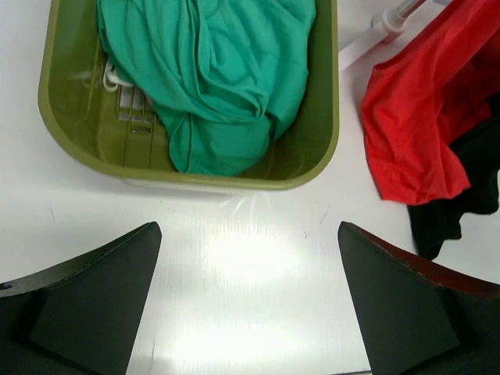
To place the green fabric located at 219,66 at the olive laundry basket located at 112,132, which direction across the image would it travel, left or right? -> left
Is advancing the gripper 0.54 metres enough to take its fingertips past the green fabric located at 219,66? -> yes
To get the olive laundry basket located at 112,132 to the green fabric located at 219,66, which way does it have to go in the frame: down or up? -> up
